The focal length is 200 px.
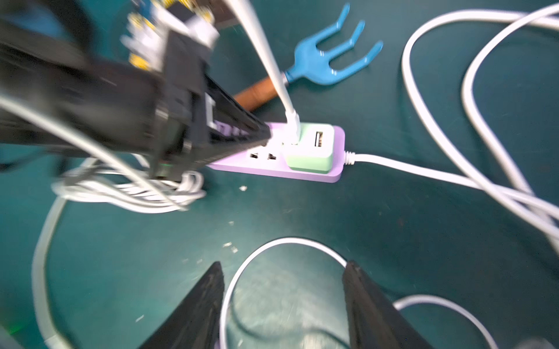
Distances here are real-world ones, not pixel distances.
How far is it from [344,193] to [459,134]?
130 mm

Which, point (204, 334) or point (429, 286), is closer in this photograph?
point (204, 334)

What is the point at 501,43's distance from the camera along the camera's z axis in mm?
220

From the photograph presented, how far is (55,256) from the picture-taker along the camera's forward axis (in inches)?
9.95

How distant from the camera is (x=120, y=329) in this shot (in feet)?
0.704

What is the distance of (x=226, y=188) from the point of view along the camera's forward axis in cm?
23.4

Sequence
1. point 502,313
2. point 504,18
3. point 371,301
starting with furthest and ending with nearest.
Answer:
point 504,18 → point 502,313 → point 371,301

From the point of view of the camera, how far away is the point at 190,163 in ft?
0.472

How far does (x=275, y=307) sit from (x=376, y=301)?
6.24 inches

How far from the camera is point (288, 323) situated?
18.7cm

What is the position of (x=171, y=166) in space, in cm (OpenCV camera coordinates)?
(-7.8, 0.2, 14.1)

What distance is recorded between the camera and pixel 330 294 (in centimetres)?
18.7

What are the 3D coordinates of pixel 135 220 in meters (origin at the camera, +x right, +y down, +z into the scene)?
(-0.181, 0.067, 0.246)

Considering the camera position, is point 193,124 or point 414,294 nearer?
point 193,124

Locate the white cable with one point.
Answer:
(438, 175)

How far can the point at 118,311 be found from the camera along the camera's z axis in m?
0.220

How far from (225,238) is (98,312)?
16.6cm

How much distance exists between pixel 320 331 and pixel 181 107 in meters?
0.211
